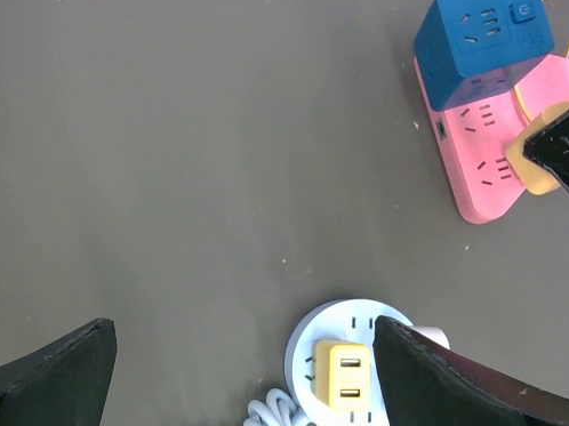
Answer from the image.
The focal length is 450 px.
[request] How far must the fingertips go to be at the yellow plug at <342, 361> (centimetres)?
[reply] The Euclidean distance from the gripper fingertips to the yellow plug at <342, 361> is 13.9 cm.
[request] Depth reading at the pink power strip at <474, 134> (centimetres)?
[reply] In this image, the depth of the pink power strip at <474, 134> is roughly 32.8 cm.
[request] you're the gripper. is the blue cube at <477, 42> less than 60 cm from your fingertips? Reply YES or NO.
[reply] YES
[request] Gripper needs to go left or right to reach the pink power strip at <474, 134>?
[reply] With respect to the fingers, the pink power strip at <474, 134> is located on the right.
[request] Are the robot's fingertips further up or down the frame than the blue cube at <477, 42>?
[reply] In the frame, the robot's fingertips appear further down.
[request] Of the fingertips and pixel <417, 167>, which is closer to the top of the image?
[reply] Pixel <417, 167> is nearer the top of the image than the fingertips.
